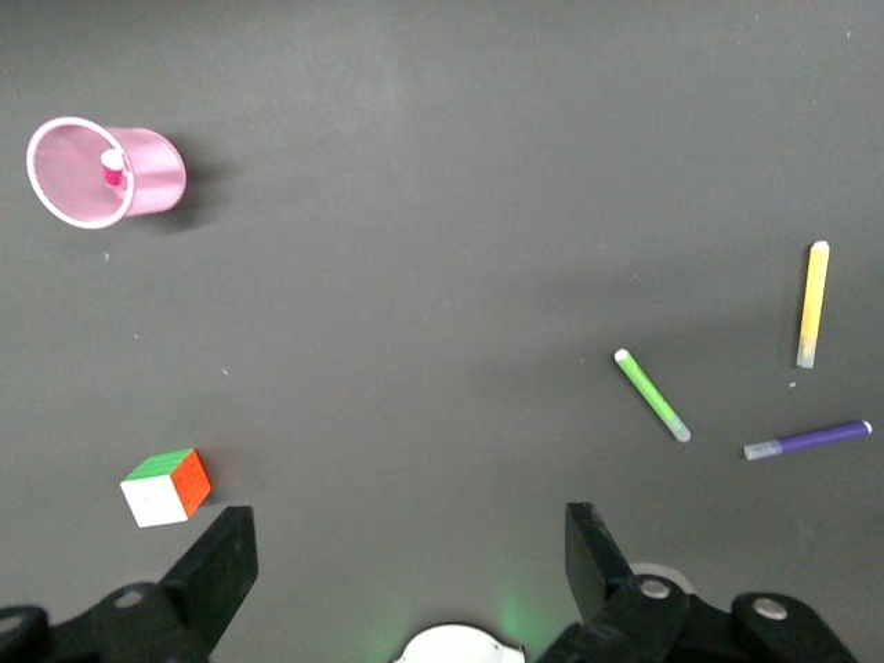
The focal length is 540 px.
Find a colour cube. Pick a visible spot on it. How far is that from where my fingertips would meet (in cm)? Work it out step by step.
Where the fingertips would meet: at (412, 539), depth: about 16.4 cm
Colour cube: at (167, 486), depth: about 58.9 cm
Ahead = object depth - fingertip depth = 58.9 - 16.4 = 42.5 cm
Right of the fingertips: about -29.8 cm
Down from the fingertips: about 10.3 cm
Distance = sqrt(ahead^2 + right^2 + down^2) = sqrt(42.5^2 + (-29.8)^2 + 10.3^2) = 52.9 cm
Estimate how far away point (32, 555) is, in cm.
70.4
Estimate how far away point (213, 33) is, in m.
0.495
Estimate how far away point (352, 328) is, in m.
0.582
